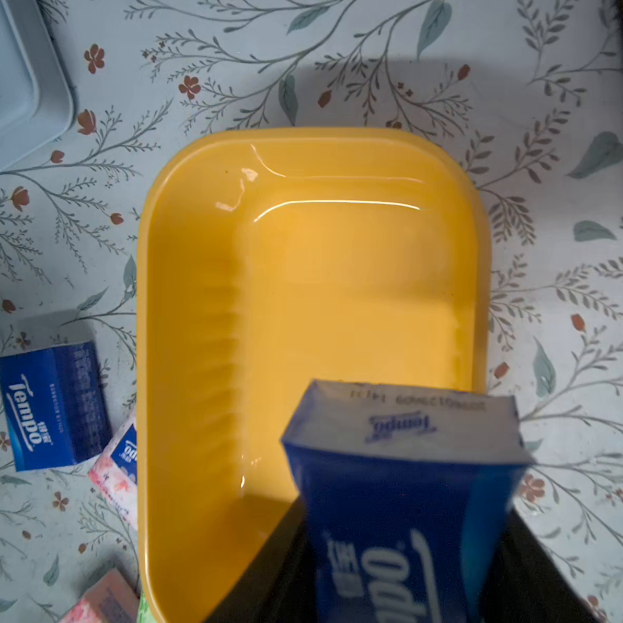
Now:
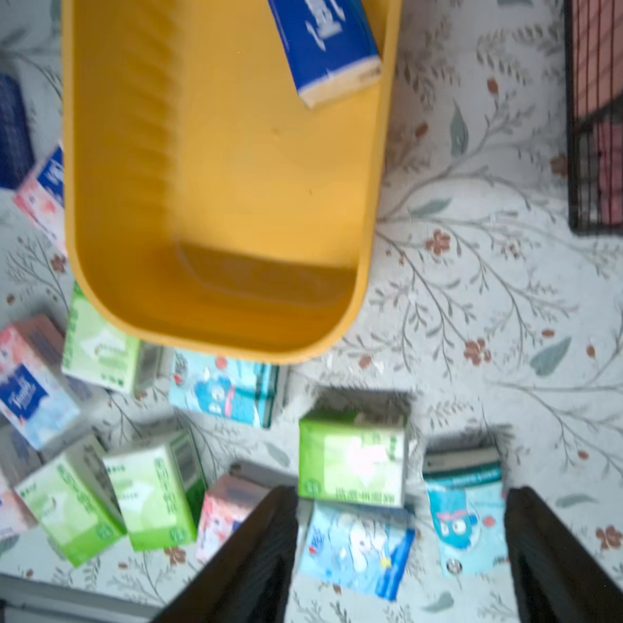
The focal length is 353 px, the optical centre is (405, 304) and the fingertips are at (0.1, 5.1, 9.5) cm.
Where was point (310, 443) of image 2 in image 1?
out of view
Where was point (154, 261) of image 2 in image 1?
[219, 530]
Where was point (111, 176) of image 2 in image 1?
[183, 475]
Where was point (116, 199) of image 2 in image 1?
[185, 498]
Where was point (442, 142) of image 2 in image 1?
[526, 381]
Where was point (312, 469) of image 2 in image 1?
out of view
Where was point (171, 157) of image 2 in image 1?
[236, 413]
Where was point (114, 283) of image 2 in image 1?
[179, 590]
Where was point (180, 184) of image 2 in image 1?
[245, 436]
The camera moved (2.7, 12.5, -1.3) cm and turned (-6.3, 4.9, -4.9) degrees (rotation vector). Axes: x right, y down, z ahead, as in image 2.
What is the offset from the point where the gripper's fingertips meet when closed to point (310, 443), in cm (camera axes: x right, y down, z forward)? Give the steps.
In image 1: out of view, so can't triangulate
Estimated depth ≈ 23.9 cm
Right of the camera ≈ -6.5 cm
Down from the camera ≈ 8.8 cm
From the fingertips = (right, down, depth) − fingertips = (-6.5, 8.8, 23.9) − (0.1, 5.1, 9.5) = (-6.6, 3.7, 14.4) cm
Between the fingers? no
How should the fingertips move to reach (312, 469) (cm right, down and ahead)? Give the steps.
In image 1: out of view, so can't triangulate
Estimated depth ≈ 24.1 cm
Right of the camera ≈ -6.3 cm
Down from the camera ≈ 10.5 cm
From the fingertips = (right, down, depth) − fingertips = (-6.3, 10.5, 24.1) − (0.1, 5.1, 9.5) = (-6.4, 5.4, 14.6) cm
Between the fingers? no
